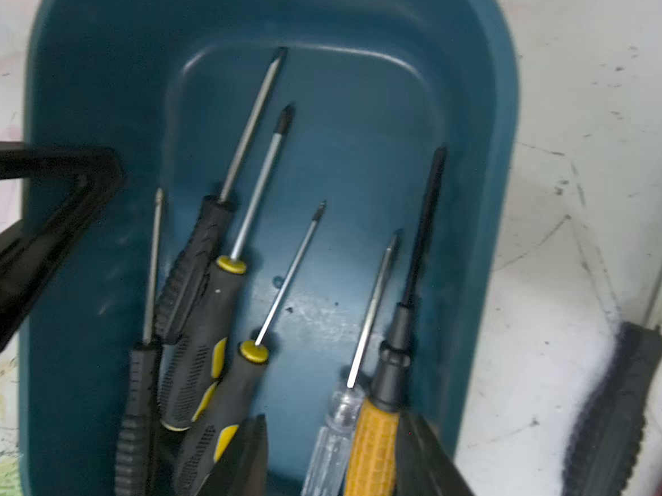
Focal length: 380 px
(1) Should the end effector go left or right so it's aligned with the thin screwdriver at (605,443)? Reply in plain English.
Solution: In this image, the thin screwdriver at (605,443) sits on the gripper's right.
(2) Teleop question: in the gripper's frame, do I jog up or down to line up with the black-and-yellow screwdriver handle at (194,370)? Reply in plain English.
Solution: For pointing at the black-and-yellow screwdriver handle at (194,370), the required vertical shift in the gripper's own frame is down.
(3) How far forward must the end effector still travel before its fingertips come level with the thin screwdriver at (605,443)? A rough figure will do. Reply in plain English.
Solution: Depth-wise, along the approach, the thin screwdriver at (605,443) lies in front of the fingers by 3 cm.
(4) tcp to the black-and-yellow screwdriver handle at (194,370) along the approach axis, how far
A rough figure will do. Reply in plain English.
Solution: The along-axis distance from the fingertips to the black-and-yellow screwdriver handle at (194,370) works out to 7 cm.
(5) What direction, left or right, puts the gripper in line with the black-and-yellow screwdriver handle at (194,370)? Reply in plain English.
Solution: The black-and-yellow screwdriver handle at (194,370) lies to the gripper's left.
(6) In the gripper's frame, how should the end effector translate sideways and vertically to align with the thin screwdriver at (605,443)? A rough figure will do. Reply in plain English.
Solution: To line the gripper up with the thin screwdriver at (605,443) in its own frame, it should move 10 cm to the right and 5 cm down.
